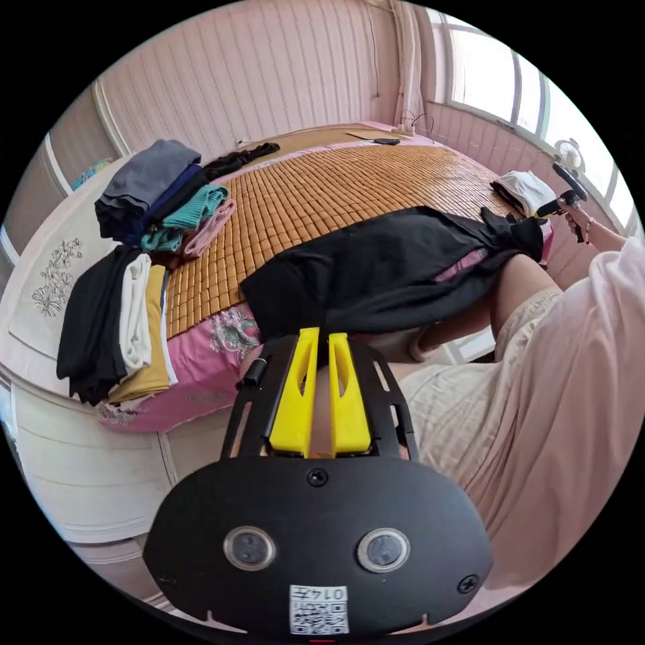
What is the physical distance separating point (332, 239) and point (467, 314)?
2.031 ft

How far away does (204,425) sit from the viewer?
0.981m

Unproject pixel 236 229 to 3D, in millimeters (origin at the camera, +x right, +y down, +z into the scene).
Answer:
(-355, -397, 642)

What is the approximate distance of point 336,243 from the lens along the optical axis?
1.739 ft

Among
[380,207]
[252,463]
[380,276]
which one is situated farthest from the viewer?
[380,207]

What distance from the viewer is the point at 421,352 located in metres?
1.048

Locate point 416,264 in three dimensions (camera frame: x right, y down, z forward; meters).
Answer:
(0.262, -0.187, 0.488)

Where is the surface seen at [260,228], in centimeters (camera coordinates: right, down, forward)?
(-24.0, -37.1, 61.7)

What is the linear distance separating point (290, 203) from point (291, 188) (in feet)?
0.528

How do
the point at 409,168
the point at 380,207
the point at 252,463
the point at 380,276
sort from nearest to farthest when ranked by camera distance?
the point at 252,463 < the point at 380,276 < the point at 380,207 < the point at 409,168

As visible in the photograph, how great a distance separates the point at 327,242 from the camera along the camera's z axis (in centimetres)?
53.5

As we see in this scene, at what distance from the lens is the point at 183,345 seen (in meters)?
0.461

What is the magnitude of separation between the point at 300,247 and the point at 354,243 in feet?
0.525

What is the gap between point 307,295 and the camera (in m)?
0.472

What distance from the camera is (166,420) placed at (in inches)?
26.68

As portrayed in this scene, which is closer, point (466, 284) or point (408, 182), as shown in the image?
point (466, 284)

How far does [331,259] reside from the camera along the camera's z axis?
20.10 inches

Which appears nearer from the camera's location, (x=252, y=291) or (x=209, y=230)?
(x=252, y=291)

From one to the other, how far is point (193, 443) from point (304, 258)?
1337 mm

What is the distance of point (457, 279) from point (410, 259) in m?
0.168

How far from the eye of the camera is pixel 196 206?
480 mm

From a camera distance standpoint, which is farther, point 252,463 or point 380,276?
point 380,276

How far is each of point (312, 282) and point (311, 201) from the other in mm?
438
